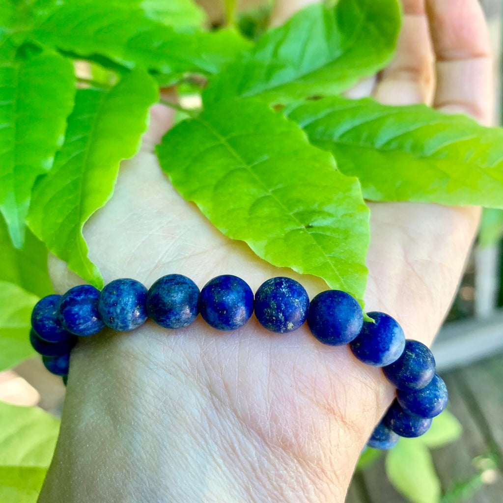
Tell me the distance from the viewpoint to the green leaf at <90, 166>. Measure in inches. -> 4.7
Depth of the lapis lazuli bead at <379, 340> from the viewer? Measure in inches. -> 4.6
